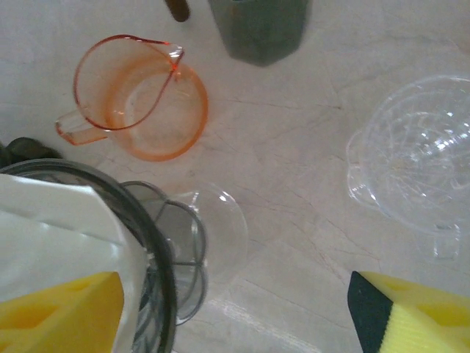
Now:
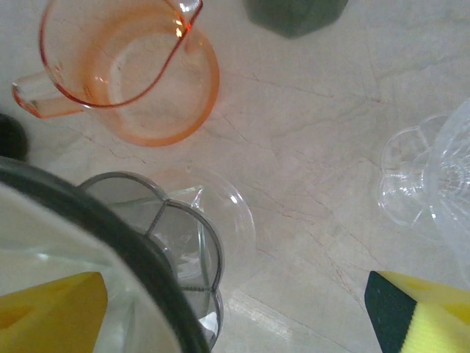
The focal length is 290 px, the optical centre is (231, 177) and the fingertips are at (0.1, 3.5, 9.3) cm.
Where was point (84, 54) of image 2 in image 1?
[105, 95]
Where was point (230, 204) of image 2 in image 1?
[222, 202]
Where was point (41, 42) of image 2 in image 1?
[75, 89]
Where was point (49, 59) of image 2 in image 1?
[81, 101]
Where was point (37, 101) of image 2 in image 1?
[72, 132]
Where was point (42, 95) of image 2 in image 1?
[76, 127]
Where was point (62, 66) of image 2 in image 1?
[89, 105]
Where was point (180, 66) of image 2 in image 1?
[178, 97]
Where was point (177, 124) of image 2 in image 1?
[178, 141]
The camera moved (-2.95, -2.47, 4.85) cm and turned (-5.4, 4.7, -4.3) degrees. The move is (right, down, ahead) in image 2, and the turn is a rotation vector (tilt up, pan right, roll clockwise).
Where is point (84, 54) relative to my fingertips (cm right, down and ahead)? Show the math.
In image 1: (105, 95)
Lens distortion: small
Corrected for the turn = (105, 95) rotated by (5.4, -4.7, 4.3) degrees = (79, 50)
Shift in x = 79 - 84 = -5 px, too small to triangulate
Depth ≈ 22.9 cm
Right of the camera ≈ -11.8 cm
Down from the camera ≈ -9.9 cm
From the fingertips = (right, down, depth) - fingertips = (-11.8, -9.9, 22.9) - (0.1, 3.5, 9.3) = (-11.9, -13.4, 13.6) cm
Between the fingers? no
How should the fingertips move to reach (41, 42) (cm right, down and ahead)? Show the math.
In image 1: (75, 89)
Lens distortion: small
Corrected for the turn = (75, 89) rotated by (5.4, -4.7, 4.3) degrees = (45, 39)
Shift in x = 45 - 41 = 4 px, too small to triangulate
Depth ≈ 15.3 cm
Right of the camera ≈ -10.2 cm
Down from the camera ≈ -7.2 cm
From the fingertips = (right, down, depth) - fingertips = (-10.2, -7.2, 15.3) - (0.1, 3.5, 9.3) = (-10.3, -10.7, 6.0) cm
Between the fingers? no
